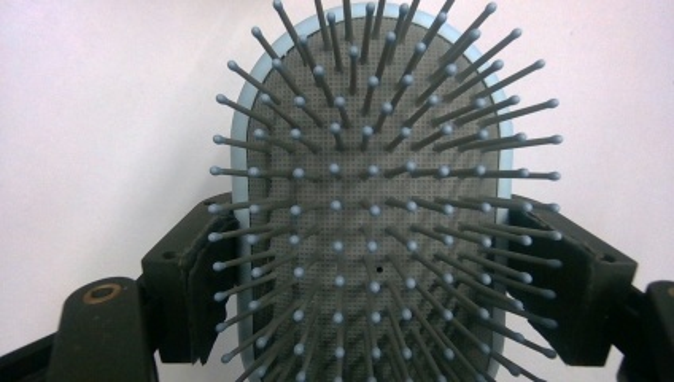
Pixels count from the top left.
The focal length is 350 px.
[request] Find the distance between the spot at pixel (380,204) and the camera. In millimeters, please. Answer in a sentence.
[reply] The spot at pixel (380,204) has a depth from the camera of 85 millimeters.
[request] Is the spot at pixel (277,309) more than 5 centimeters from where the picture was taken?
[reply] yes
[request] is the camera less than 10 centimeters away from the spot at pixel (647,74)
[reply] no
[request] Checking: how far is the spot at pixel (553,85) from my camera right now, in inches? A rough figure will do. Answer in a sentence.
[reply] Seen from the camera, the spot at pixel (553,85) lies at a depth of 7 inches.
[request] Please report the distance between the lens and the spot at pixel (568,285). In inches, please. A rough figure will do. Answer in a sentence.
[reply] Measured from the camera, the spot at pixel (568,285) is 3 inches away.
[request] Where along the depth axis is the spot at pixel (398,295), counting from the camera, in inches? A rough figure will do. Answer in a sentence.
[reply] The spot at pixel (398,295) is at a depth of 3 inches.
